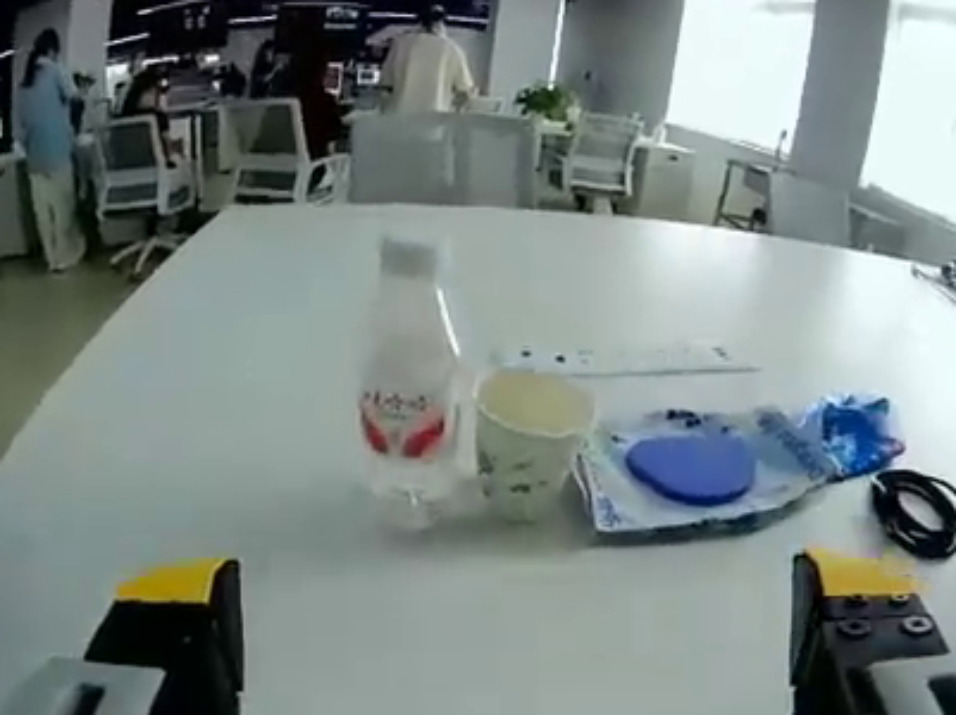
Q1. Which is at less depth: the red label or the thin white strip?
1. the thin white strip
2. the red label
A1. 2

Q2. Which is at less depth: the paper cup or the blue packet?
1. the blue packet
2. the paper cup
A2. 2

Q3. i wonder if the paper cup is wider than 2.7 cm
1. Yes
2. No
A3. 1

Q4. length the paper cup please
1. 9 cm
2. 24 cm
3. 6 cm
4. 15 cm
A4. 1

